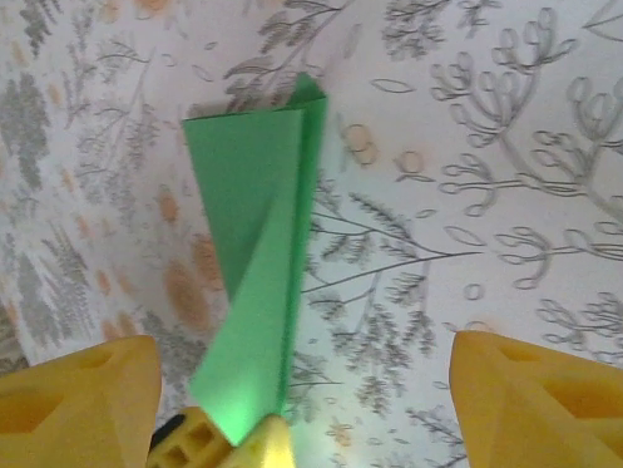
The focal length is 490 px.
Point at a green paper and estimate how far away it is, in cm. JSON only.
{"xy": [255, 158], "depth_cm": 18.5}
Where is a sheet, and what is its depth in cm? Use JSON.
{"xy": [492, 26], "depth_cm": 11.8}
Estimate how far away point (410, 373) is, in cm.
16.8
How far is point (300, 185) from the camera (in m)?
0.177
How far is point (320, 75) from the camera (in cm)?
15.9
